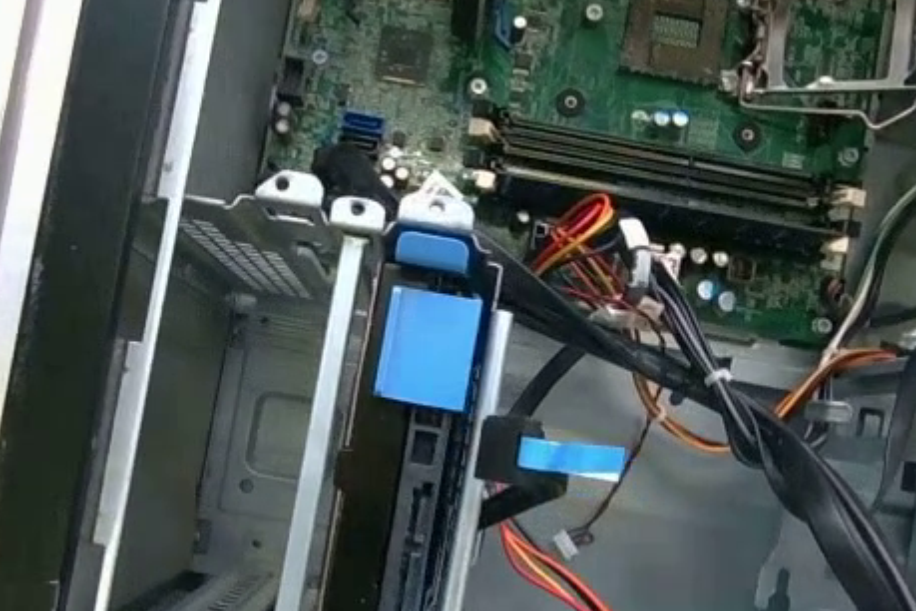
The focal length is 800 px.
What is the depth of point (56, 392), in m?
0.165
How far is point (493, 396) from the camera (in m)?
0.193
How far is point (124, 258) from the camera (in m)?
0.167
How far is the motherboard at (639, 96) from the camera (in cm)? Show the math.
Actual span: about 24.4 cm
Edge pixels: (288, 33), (866, 137)
Span in the image = sqrt((866 - 288)^2 + (137 - 33)^2) = 587 px
Distance = focal length * actual span / span in the image = 800 * 24.4 / 587 = 33.3 cm
